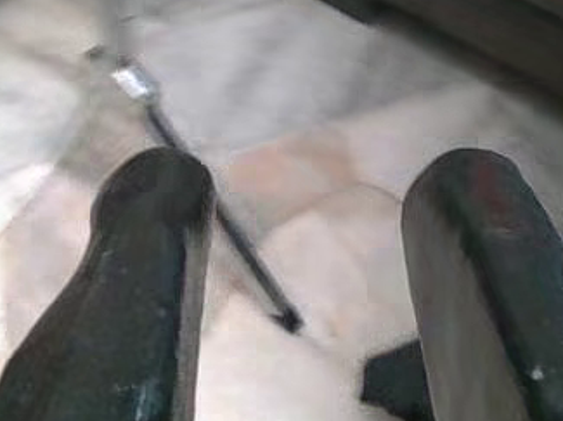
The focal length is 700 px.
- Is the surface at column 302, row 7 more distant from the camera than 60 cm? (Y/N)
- Y
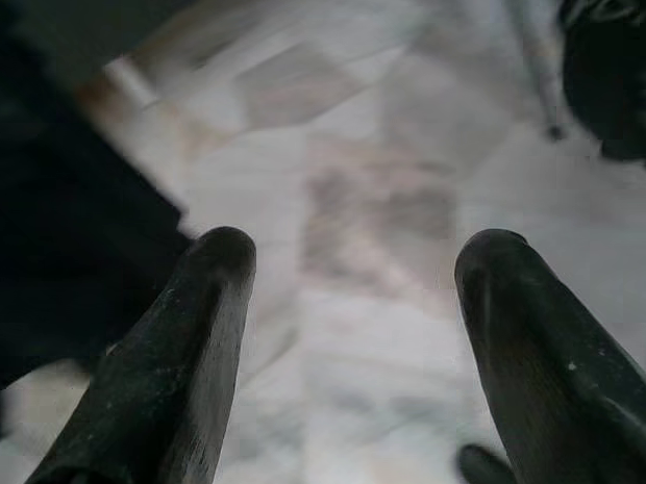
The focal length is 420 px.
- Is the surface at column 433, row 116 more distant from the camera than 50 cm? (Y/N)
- Y
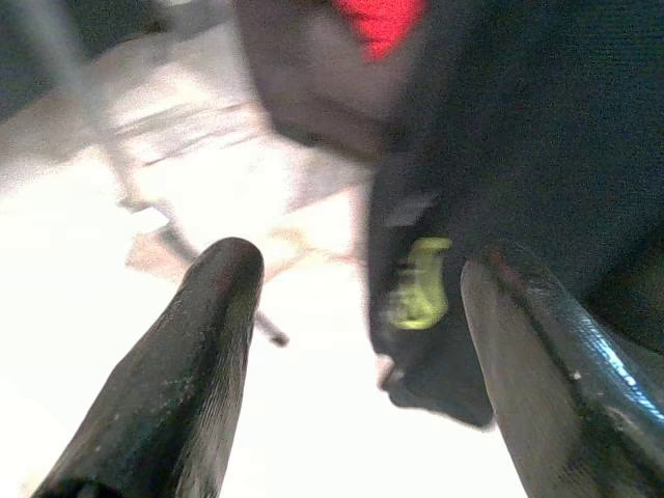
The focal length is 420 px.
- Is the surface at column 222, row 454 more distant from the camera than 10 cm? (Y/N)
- N
